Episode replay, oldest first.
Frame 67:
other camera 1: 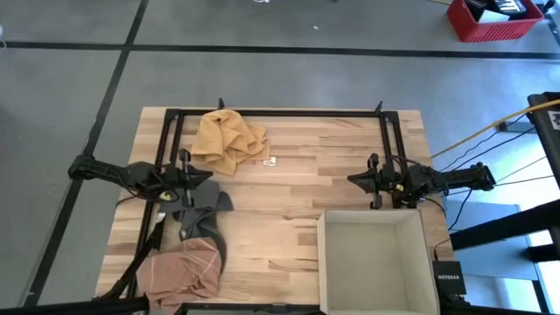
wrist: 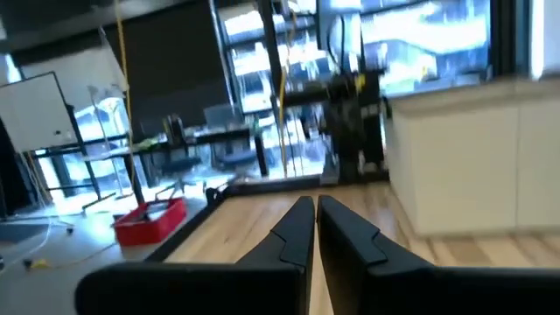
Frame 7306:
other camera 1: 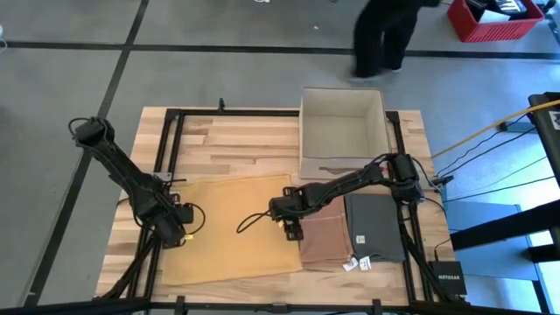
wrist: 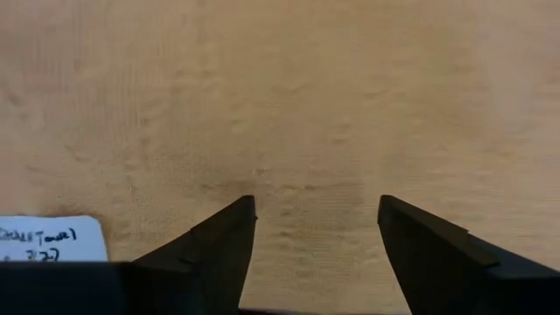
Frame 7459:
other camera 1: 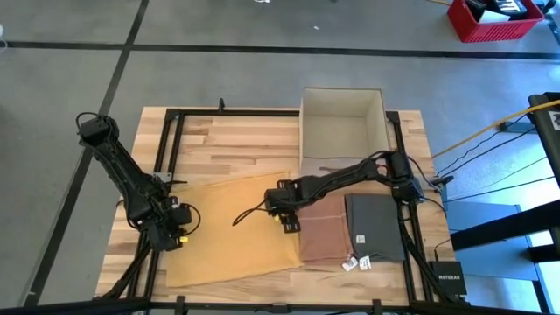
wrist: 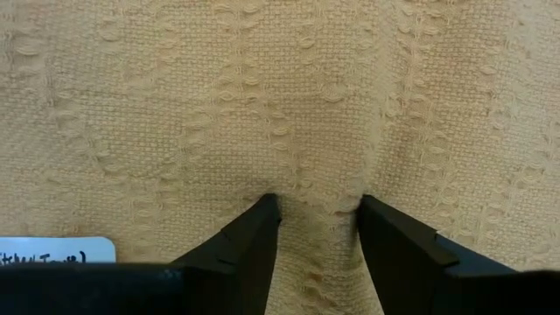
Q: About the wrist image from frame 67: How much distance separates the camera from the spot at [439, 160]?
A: 408 millimetres
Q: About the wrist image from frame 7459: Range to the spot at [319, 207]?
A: 99 millimetres
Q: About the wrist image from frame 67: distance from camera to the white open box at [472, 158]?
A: 395 millimetres
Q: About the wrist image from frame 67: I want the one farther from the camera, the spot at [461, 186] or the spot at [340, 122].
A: the spot at [340, 122]
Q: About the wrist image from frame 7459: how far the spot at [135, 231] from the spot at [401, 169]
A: 99 millimetres
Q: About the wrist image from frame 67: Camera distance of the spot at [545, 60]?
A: 2486 millimetres
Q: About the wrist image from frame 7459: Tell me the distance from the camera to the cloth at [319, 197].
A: 99 millimetres
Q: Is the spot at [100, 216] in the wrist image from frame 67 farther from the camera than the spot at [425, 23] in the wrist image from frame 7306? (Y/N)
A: Y
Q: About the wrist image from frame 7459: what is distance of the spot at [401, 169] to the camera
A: 102 millimetres
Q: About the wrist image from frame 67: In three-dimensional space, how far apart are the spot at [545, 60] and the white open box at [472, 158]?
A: 3069 millimetres
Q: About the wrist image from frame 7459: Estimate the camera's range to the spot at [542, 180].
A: 105 millimetres
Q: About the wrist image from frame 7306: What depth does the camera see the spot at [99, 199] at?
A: 127 millimetres
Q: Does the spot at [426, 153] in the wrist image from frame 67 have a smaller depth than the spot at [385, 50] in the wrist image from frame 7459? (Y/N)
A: N
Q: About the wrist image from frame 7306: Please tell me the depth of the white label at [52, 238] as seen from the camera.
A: 125 millimetres
